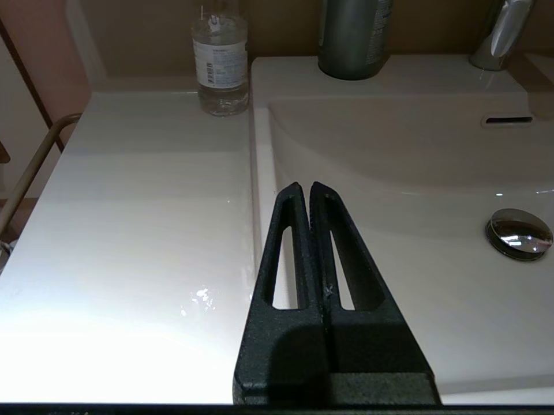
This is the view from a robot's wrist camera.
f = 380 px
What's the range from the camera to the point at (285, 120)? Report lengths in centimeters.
43.7 cm
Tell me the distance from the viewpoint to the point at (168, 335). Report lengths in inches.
11.2 in
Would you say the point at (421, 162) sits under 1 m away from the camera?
yep
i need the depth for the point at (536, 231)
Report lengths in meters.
0.428 m
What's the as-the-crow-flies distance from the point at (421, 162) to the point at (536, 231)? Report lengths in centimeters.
15.1 cm
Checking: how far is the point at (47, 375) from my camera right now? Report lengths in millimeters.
261 mm
